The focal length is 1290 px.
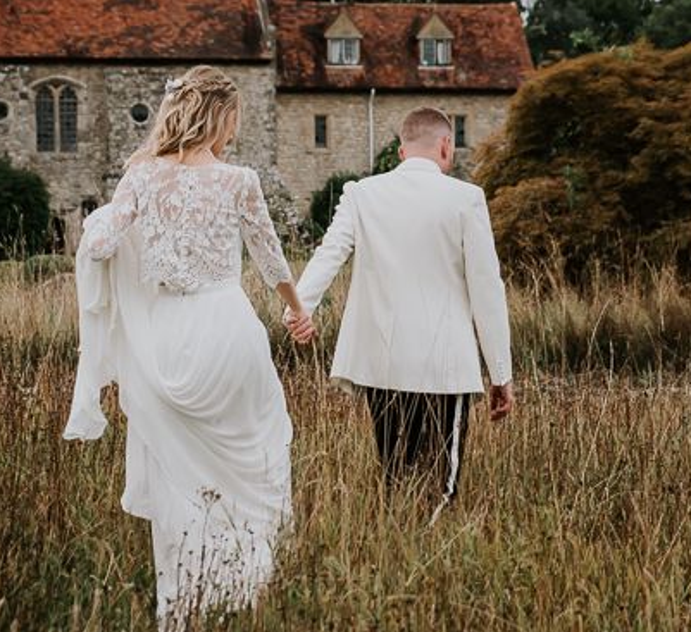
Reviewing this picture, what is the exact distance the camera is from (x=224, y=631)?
10.5 feet

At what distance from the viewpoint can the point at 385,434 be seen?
5.13 m

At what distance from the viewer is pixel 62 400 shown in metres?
6.19

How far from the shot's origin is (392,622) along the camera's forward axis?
3.19m

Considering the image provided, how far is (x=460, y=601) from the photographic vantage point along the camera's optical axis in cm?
344

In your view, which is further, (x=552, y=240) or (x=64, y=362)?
(x=552, y=240)

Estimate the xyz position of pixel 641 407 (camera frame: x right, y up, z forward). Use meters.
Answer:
(1.37, -0.42, 6.13)

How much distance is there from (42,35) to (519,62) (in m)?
14.5

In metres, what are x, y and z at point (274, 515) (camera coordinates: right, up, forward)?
(-0.24, -0.67, 4.35)

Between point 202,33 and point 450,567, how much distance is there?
110 feet

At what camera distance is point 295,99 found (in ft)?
126

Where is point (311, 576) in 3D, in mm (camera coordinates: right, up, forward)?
(-92, -681, 3418)

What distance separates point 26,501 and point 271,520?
2.77ft

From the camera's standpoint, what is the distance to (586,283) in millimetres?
13073

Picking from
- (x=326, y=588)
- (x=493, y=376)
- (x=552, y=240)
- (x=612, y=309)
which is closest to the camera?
(x=326, y=588)

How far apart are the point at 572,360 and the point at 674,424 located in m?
4.73

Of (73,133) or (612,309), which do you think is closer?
(612,309)

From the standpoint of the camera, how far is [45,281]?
12.7 metres

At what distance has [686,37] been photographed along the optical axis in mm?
48466

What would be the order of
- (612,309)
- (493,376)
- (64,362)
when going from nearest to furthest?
(493,376)
(64,362)
(612,309)

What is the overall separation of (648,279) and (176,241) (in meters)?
9.27

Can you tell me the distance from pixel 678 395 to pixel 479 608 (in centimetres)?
409

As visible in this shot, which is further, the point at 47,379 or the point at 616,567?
the point at 47,379
